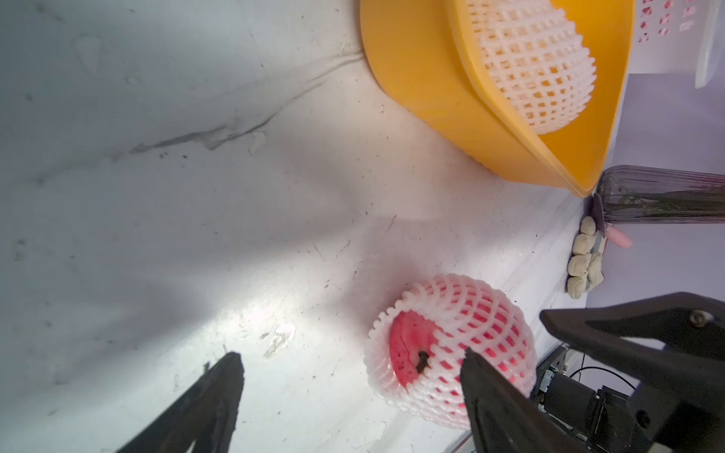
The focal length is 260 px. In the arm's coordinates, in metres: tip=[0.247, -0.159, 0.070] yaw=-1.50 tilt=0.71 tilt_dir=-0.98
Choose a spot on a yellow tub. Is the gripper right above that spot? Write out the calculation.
Yellow tub: pixel (421, 46)
Going straight down, the gripper lands at: (297, 311)
Offset right in the image: about 0.035 m
Offset up in the image: about 0.115 m
Image right, in the arm's axes = (cos(yaw), sin(yaw)) = (cos(-1.50), sin(-1.50)) = (0.071, -0.997)
Image up, in the arm's axes = (-sin(yaw), cos(yaw)) = (0.997, 0.071)
Move = offset right * image right + offset up * image up = 0.035 * (0.071, -0.997) + 0.115 * (0.997, 0.071) = (0.117, -0.027) m
New position = tip + move = (0.247, -0.159) + (0.117, -0.027) = (0.364, -0.186) m
Length of the move = sqrt(0.117^2 + (-0.027)^2) = 0.120 m
Lined up (within 0.02 m)? 0.120 >= 0.02, so no
